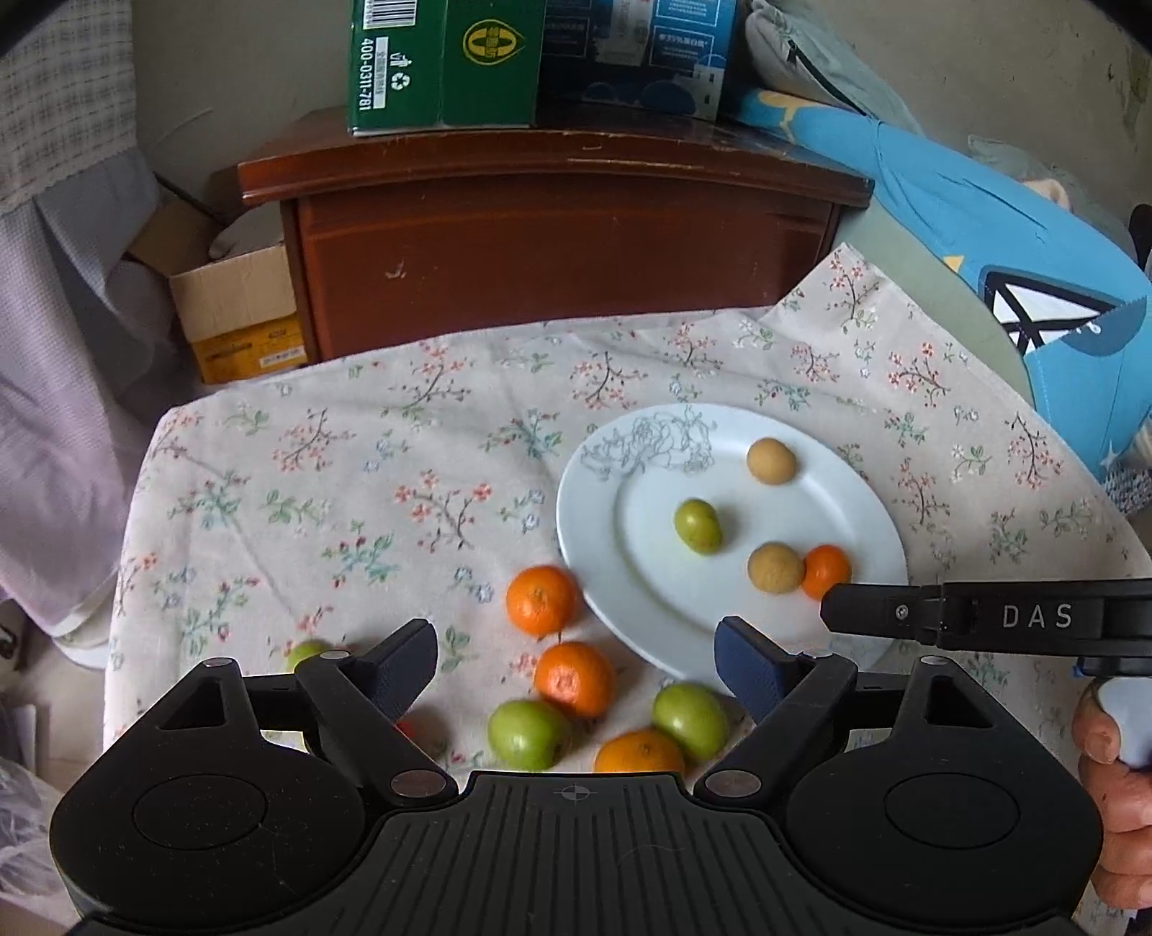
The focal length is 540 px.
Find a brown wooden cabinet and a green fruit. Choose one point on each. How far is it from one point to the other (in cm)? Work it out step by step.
Brown wooden cabinet: pixel (554, 238), depth ~ 34.9 cm
Green fruit: pixel (696, 525), depth ~ 27.3 cm
Difference in the image plane ~ 21.2 cm
Depth difference = 34.9 - 27.3 = 7.6 cm
Total distance = sqrt(difference in the image plane**2 + depth difference**2) = sqrt(21.2**2 + 7.6**2) = 22.5 cm
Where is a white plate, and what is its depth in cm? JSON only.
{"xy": [648, 613], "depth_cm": 24.2}
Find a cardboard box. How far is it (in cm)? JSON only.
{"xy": [238, 309], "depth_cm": 40.1}
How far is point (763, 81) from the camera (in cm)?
46.3
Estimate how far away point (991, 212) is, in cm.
26.7
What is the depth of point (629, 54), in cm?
42.4
